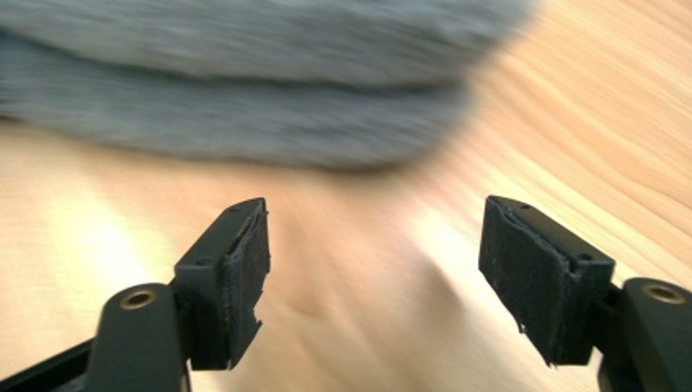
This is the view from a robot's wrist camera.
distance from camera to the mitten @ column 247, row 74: 11.1 cm
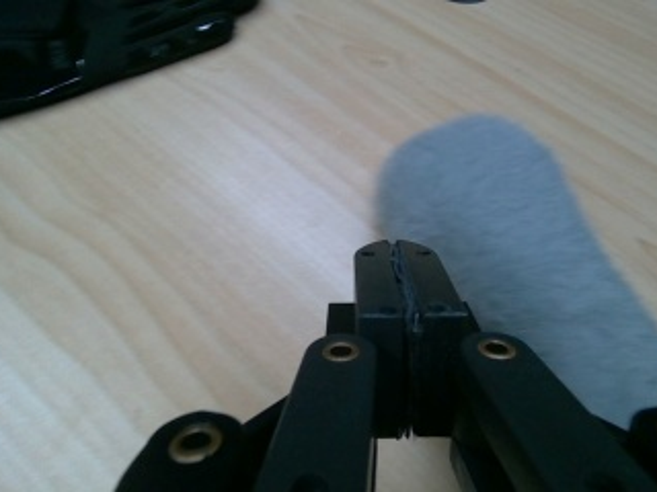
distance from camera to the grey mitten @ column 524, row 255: 18.5 cm
